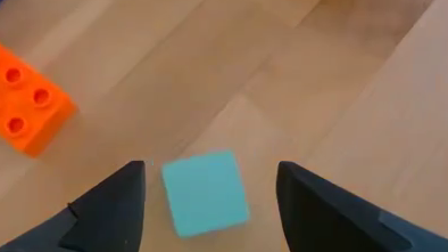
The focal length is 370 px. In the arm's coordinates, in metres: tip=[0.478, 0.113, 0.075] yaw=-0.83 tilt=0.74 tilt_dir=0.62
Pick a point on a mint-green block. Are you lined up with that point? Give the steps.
Mint-green block: pixel (205, 193)
Going straight down, the gripper lands at: (190, 204)
Offset right in the image: about 0.006 m
Offset up in the image: about 0.004 m
Image right, in the arm's axes = (cos(yaw), sin(yaw)) = (cos(-0.83), sin(-0.83)) = (0.675, -0.738)
Image up, in the arm's axes = (-sin(yaw), cos(yaw)) = (0.738, 0.675)
Move = offset right * image right + offset up * image up = 0.006 * (0.675, -0.738) + 0.004 * (0.738, 0.675) = (0.007, -0.002) m
Target = tip + move = (0.478, 0.113) + (0.007, -0.002) = (0.485, 0.111) m
Length of the move = sqrt(0.007^2 + (-0.002)^2) = 0.007 m
Lined up (within 0.02 m)? 0.007 < 0.02, so yes
